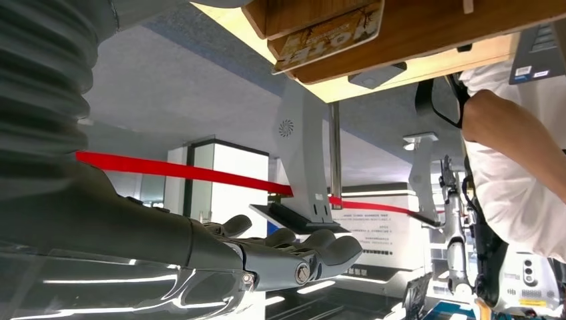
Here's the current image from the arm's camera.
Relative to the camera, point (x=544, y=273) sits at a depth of 1.56m.
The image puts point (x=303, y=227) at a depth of 1.29m.
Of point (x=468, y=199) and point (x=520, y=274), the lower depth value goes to point (x=520, y=274).
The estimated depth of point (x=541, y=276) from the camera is 1.56m.
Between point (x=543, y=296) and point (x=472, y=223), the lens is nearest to point (x=543, y=296).
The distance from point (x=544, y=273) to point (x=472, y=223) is 0.42m.
